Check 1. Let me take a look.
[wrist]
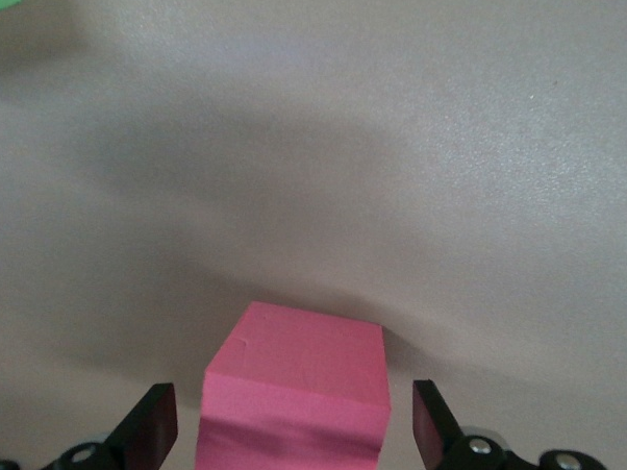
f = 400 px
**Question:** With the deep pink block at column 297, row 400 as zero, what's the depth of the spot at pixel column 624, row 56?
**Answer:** about 25 mm

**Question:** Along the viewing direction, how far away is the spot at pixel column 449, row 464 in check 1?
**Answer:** about 95 mm

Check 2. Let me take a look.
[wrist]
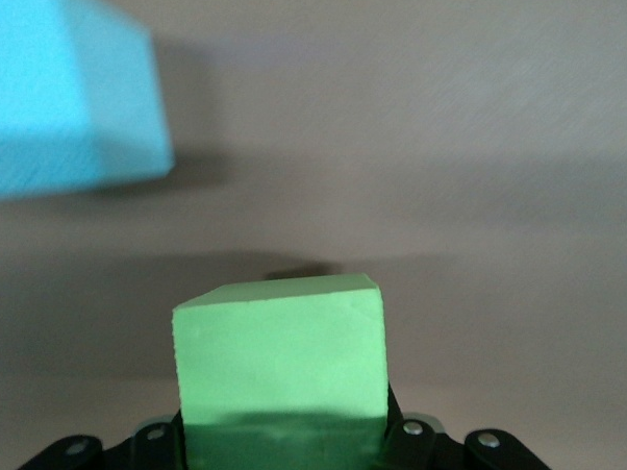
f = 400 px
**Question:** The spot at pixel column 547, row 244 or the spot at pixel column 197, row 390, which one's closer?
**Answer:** the spot at pixel column 197, row 390

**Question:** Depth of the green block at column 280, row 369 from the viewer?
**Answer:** about 113 mm

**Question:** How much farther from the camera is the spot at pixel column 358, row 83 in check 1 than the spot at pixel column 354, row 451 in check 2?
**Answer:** 42 mm

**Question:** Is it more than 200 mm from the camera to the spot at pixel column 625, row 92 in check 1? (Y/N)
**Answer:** N

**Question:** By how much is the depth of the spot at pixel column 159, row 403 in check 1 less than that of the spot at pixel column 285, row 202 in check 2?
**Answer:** 53 mm

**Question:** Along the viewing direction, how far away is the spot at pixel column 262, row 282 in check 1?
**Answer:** about 180 mm

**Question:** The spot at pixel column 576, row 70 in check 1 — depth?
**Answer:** about 147 mm

